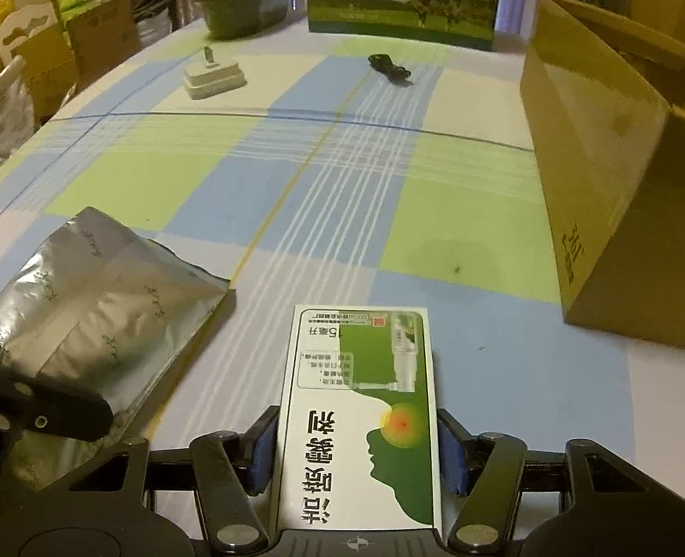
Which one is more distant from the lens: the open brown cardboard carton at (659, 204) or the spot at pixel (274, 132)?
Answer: the spot at pixel (274, 132)
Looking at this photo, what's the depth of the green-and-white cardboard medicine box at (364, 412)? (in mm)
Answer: 125 mm
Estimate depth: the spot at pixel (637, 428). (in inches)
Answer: 6.1 in
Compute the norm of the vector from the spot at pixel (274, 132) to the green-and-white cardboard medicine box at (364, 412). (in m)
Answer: 0.280 m
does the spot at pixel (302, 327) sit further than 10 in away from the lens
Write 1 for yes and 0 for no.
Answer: 0
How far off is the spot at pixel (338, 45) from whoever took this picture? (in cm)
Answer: 50.3 cm
